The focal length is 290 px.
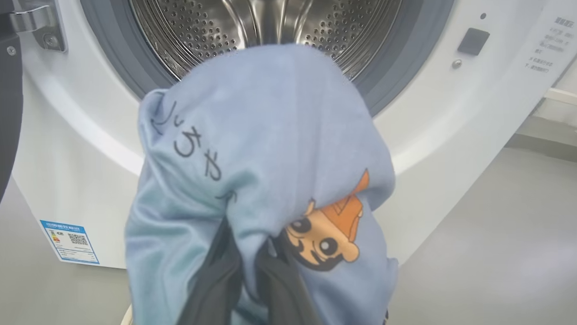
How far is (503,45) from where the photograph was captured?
0.285 m

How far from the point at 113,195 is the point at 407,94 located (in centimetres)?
37.1

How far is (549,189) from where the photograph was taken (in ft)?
3.458

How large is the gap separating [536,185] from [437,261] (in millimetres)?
664

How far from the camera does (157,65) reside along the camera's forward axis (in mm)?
335

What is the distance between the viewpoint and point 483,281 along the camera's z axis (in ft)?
2.149

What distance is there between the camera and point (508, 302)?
624 mm

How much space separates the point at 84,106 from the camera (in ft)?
0.953

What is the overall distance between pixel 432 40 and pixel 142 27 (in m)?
0.306

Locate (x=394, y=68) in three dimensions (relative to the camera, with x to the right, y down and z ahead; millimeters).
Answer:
(104, -92, 298)

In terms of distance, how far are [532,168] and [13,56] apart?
1.481 metres

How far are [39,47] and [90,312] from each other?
0.407 metres

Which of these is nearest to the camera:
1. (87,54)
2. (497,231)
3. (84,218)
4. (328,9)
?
(87,54)

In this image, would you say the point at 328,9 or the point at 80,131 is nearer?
the point at 80,131

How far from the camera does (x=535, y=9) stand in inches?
10.23

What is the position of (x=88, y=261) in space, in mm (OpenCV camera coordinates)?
(-333, 166, 441)

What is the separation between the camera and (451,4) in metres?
0.265

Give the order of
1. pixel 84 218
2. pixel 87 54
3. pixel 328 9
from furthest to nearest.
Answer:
pixel 328 9 > pixel 84 218 > pixel 87 54

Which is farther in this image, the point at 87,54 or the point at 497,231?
the point at 497,231

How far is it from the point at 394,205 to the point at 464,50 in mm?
195

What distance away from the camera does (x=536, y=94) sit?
0.307m

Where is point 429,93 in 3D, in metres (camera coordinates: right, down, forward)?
(0.147, -0.071, 0.319)

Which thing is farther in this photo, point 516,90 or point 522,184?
point 522,184
